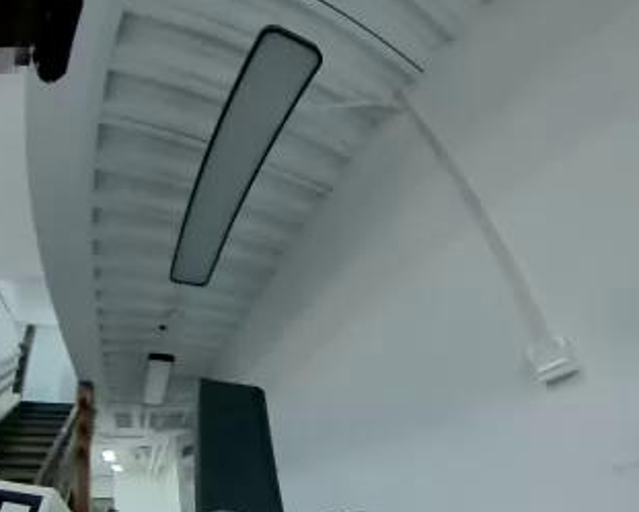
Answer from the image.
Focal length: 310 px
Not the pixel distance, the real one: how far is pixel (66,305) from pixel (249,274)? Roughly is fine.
53 inches
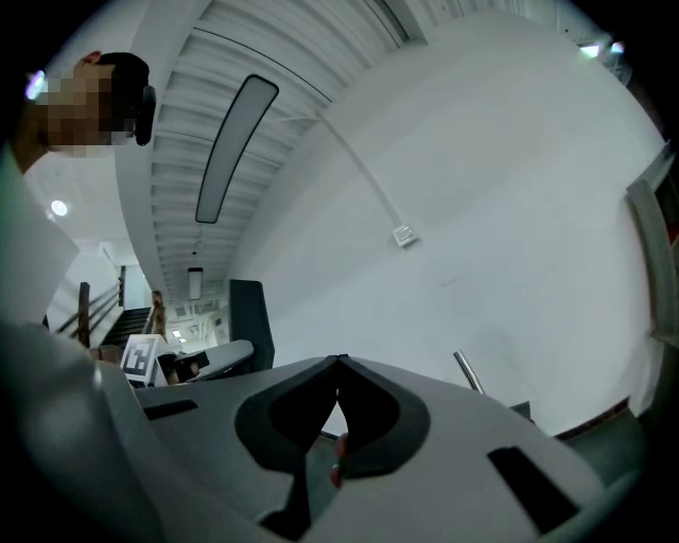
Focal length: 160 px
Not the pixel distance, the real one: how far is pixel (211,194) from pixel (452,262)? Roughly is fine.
63 inches
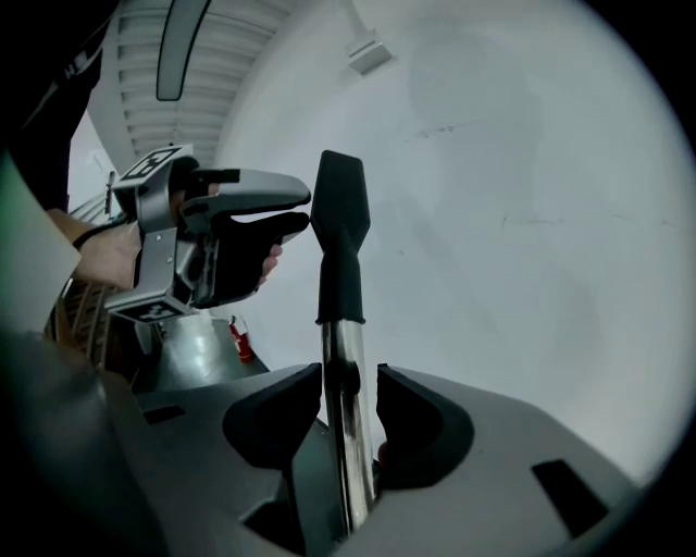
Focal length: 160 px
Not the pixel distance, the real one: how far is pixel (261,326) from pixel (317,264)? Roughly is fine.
29 inches
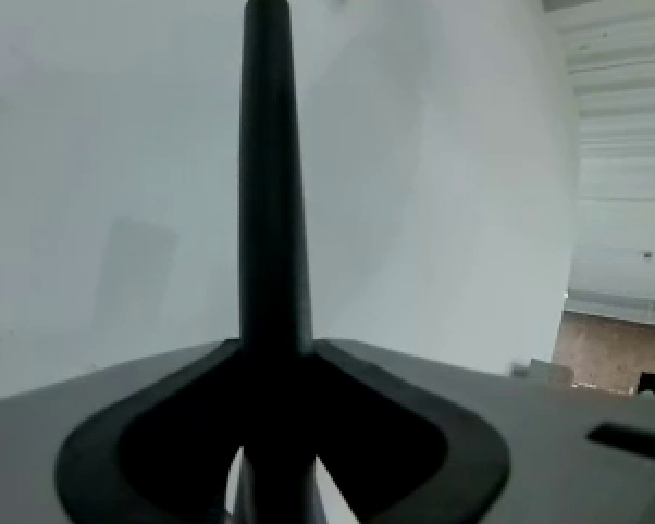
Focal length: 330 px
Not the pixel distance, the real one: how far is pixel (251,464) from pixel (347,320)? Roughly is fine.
11 inches
